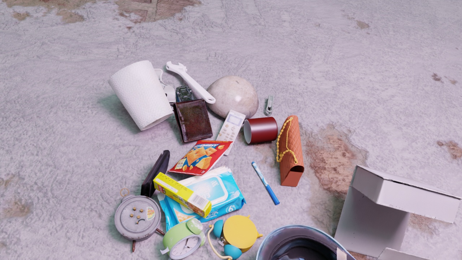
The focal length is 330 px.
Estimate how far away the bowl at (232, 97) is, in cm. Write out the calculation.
Opposite edges: (207, 104), (258, 104)
Physical span parallel to the image plane: about 16.4 cm
Span in pixels = 258 - 207 = 51 px
Depth = focal length * physical span / span in pixels = 330 * 16.4 / 51 = 106.1 cm
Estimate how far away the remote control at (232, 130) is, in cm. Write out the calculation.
Opposite edges: (243, 114), (224, 155)
Physical span parallel to the image plane: about 13.3 cm
Span in pixels = sqrt((243 - 224)^2 + (155 - 114)^2) = 45 px
Depth = focal length * physical span / span in pixels = 330 * 13.3 / 45 = 97.5 cm
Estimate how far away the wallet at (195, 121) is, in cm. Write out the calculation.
Opposite edges: (187, 100), (196, 140)
Physical span parallel to the image plane: about 12.0 cm
Span in pixels = sqrt((196 - 187)^2 + (140 - 100)^2) = 41 px
Depth = focal length * physical span / span in pixels = 330 * 12.0 / 41 = 96.6 cm
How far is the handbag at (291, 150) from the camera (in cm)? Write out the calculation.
Opposite edges: (286, 118), (295, 187)
Physical span parallel to the image plane: about 19.5 cm
Span in pixels = sqrt((295 - 286)^2 + (187 - 118)^2) = 70 px
Depth = focal length * physical span / span in pixels = 330 * 19.5 / 70 = 91.9 cm
